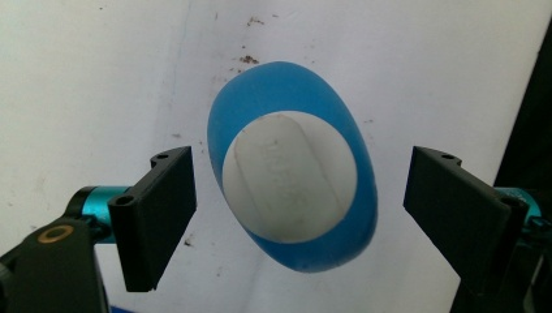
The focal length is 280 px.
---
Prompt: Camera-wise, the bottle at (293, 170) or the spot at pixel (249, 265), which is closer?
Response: bottle at (293, 170)

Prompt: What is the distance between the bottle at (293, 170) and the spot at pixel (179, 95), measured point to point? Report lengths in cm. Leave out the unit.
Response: 22.5

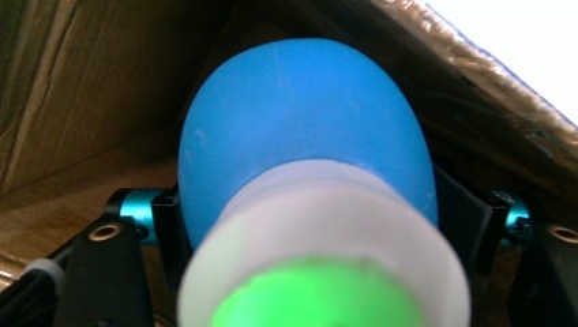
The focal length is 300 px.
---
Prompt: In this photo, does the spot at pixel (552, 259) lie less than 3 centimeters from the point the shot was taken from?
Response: no

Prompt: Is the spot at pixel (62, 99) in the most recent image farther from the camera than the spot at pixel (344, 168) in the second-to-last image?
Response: yes

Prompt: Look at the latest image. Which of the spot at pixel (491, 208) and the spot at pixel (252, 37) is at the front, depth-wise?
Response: spot at pixel (491, 208)

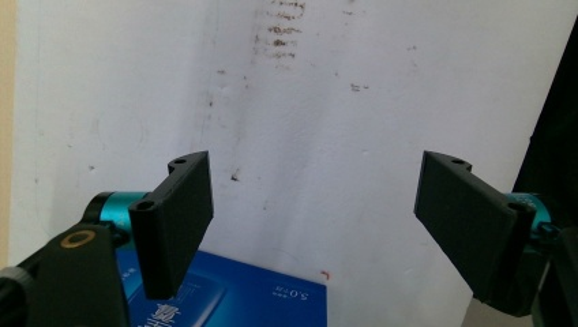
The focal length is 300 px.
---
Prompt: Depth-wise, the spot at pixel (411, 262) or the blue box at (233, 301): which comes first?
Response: blue box at (233, 301)

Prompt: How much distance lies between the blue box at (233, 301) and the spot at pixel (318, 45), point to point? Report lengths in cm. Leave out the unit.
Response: 23.4

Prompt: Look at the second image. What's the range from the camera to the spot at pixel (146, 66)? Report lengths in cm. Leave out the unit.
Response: 13.3

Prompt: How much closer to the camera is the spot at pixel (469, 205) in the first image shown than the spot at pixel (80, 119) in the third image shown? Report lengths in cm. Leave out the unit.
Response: 22.7

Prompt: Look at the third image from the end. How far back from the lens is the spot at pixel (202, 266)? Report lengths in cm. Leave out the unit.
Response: 27.1

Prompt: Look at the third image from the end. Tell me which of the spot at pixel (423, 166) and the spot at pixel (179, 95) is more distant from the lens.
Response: spot at pixel (179, 95)

